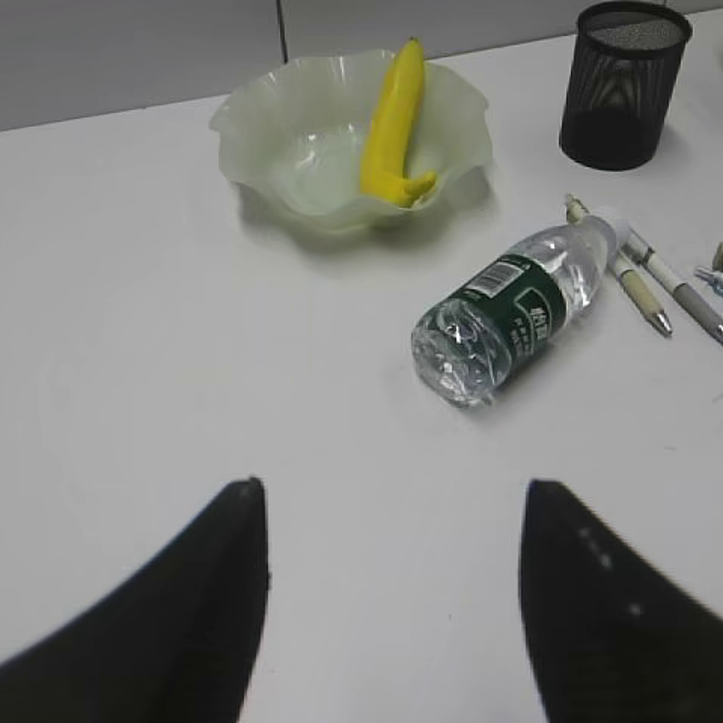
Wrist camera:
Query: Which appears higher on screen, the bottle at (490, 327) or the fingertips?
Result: In the shot, the bottle at (490, 327) appears higher than the fingertips.
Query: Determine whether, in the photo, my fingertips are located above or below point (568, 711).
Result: In the photo, the fingertips are above point (568, 711).
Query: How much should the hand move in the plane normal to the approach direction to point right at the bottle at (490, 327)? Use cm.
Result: The gripper should go 5.9 cm to the right and 6.7 cm down.
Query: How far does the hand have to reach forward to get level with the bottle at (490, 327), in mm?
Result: Roughly 283 mm.
